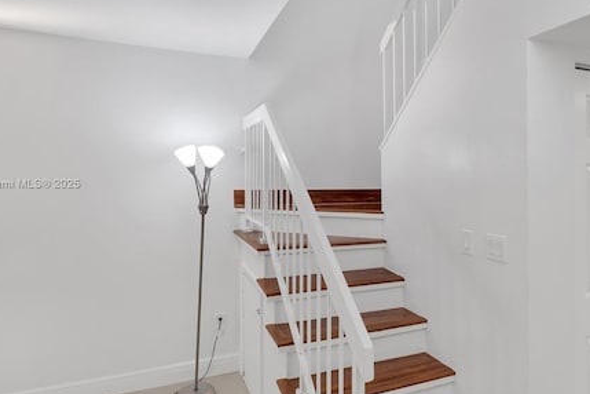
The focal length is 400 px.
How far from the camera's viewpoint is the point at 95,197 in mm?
2971

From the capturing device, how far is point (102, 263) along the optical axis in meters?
3.00

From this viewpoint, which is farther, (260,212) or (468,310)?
(260,212)

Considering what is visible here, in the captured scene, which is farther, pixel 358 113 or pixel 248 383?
pixel 358 113

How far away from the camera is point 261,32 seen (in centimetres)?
269

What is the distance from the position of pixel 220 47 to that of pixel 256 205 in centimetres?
121

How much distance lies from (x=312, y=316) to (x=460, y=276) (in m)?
0.82

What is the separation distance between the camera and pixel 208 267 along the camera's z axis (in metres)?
3.18

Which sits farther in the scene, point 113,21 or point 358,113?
point 358,113

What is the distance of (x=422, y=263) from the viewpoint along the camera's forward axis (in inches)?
88.9

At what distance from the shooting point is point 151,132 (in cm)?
306

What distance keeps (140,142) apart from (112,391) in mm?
1745

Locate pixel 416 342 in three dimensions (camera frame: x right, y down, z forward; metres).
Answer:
(0.69, 0.82, 2.23)

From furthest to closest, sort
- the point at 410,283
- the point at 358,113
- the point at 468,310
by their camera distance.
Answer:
the point at 358,113 → the point at 410,283 → the point at 468,310

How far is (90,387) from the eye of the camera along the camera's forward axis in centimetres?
297

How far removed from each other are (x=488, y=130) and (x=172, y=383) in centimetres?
278

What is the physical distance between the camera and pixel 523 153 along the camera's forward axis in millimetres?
1548

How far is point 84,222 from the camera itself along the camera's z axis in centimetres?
296

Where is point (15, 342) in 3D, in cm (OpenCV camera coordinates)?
(-177, 93, 287)

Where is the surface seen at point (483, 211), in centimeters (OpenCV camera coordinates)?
(89, 7, 180)

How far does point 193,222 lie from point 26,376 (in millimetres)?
1395

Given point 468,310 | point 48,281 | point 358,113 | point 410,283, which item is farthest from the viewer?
point 358,113

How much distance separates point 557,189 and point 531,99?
0.40 m
